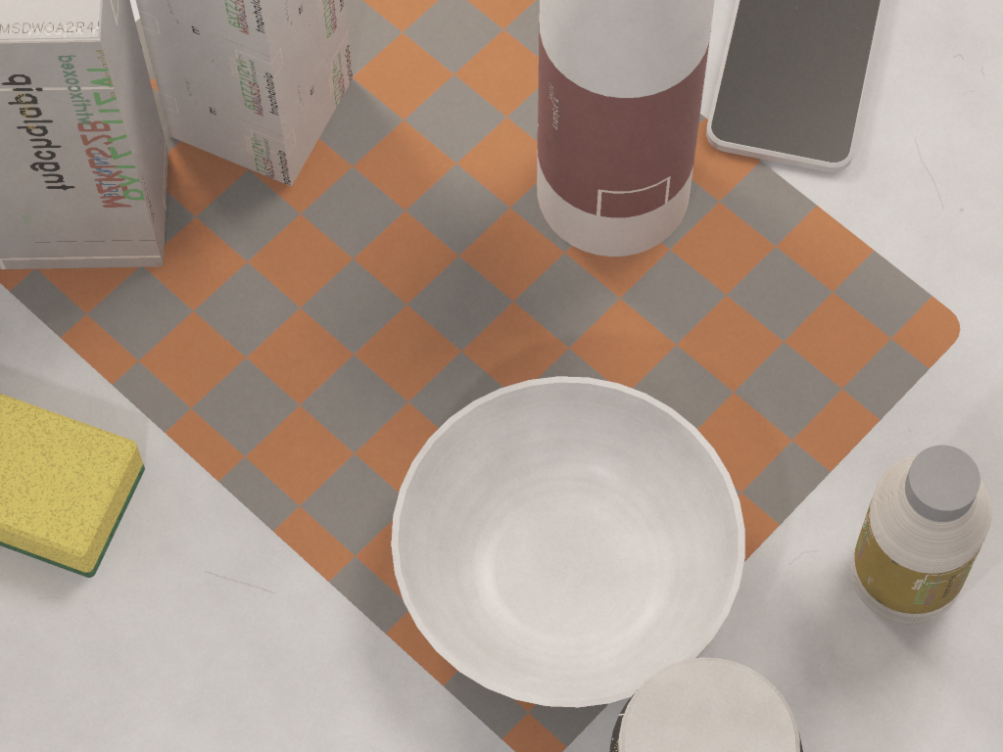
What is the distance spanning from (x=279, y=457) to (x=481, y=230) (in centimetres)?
15.4

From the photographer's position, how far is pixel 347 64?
125.9 centimetres

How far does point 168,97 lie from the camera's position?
4.022 ft

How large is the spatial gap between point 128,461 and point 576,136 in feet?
0.833

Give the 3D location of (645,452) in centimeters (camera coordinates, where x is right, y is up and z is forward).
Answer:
(6.7, -3.6, 116.9)

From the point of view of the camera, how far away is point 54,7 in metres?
1.053

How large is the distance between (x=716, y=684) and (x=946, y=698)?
0.533 ft

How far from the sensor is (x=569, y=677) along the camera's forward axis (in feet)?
3.708

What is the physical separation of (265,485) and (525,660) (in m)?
0.152

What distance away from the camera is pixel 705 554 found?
1.147 m

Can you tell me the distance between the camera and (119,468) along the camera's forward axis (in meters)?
1.157

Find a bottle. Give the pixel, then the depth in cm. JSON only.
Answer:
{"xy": [921, 536], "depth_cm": 107.7}

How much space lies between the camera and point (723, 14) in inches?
50.95

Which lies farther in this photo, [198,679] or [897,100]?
[897,100]

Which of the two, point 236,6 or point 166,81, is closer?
point 236,6

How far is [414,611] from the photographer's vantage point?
1.114m

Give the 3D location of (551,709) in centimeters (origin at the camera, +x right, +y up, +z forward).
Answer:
(2.3, -15.1, 113.9)
